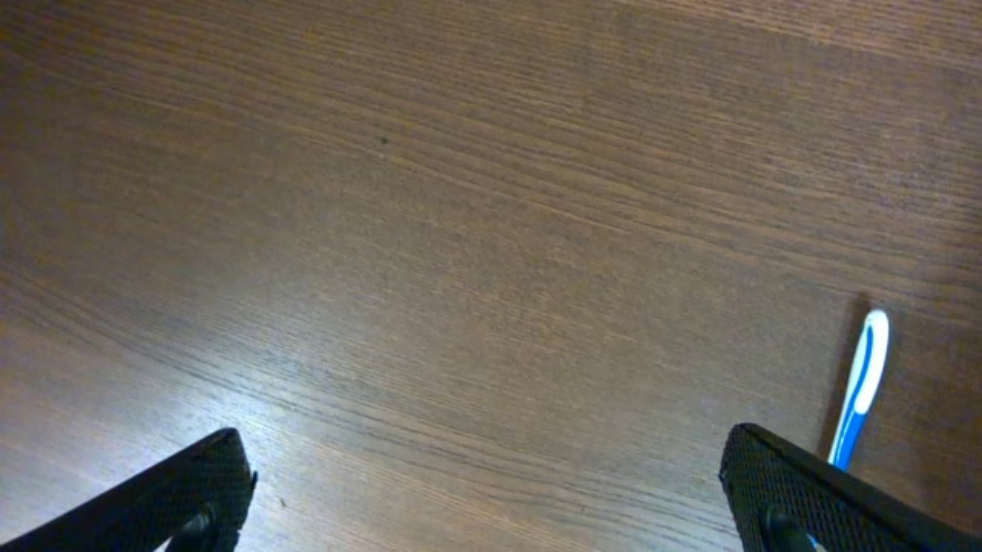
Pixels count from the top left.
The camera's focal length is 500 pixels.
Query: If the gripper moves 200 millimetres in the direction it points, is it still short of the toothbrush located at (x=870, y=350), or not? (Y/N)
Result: N.
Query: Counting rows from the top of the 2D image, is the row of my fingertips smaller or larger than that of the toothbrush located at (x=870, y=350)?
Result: Larger.
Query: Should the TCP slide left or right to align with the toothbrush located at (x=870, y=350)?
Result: Right.
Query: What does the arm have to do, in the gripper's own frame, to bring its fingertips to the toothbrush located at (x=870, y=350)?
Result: 180 millimetres to the right, 62 millimetres down, 124 millimetres forward.
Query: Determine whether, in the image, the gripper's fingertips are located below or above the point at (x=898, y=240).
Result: Below.
